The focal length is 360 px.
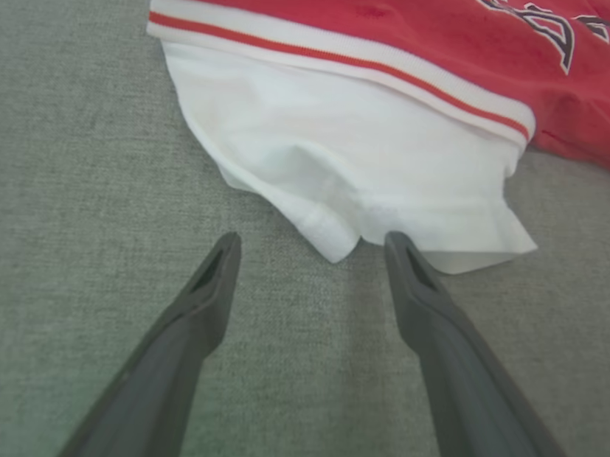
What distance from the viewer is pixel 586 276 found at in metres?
0.137

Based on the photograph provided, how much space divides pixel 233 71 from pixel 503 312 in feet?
0.455

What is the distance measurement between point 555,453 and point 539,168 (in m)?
0.141

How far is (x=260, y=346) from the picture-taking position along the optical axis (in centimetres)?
10.5

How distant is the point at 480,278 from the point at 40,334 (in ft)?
0.461

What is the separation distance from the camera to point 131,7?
16.7 cm

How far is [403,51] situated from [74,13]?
14.8 centimetres

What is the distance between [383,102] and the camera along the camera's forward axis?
0.148m

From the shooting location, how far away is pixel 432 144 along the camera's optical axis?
0.139 metres

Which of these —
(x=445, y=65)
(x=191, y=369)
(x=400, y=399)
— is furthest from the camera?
(x=445, y=65)

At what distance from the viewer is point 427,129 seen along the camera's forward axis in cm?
14.4

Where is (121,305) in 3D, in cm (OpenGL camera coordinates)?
(-5.3, -2.3, -10.3)

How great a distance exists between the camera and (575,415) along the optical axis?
11.3cm

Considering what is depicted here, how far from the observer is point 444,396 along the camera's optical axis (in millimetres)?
68

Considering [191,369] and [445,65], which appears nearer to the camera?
[191,369]

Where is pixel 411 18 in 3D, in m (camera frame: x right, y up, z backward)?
(0.050, 0.097, -0.162)

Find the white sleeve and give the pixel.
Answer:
(352, 152)

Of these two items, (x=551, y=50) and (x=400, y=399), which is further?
(x=551, y=50)
